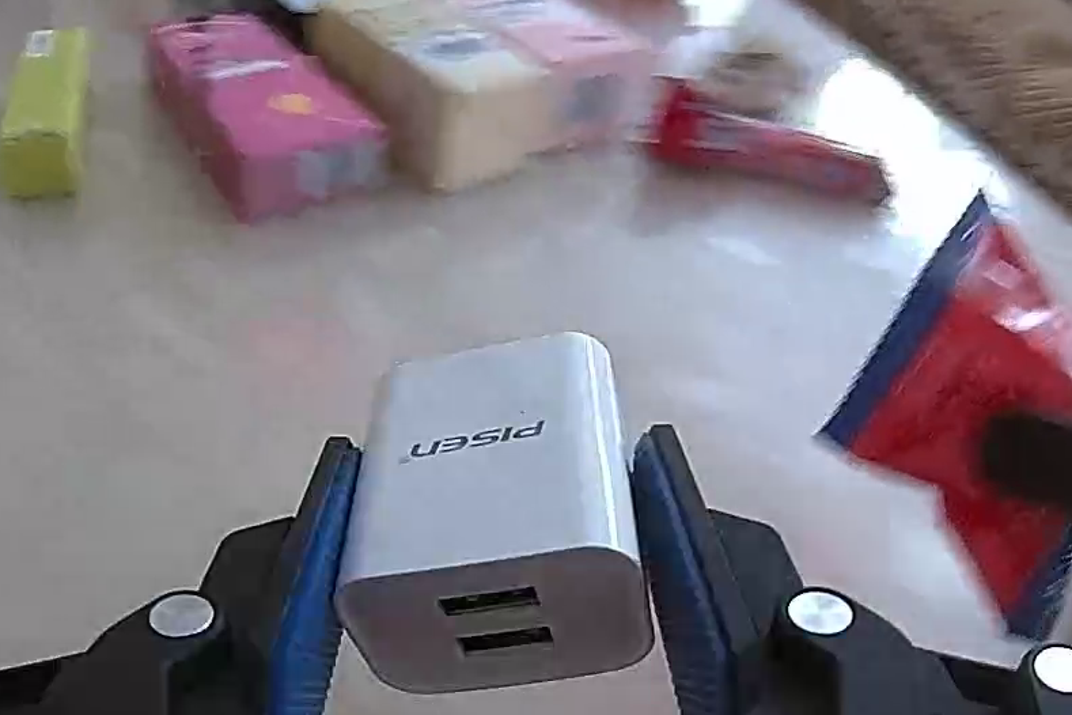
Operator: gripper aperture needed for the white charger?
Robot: roughly 3.5 cm
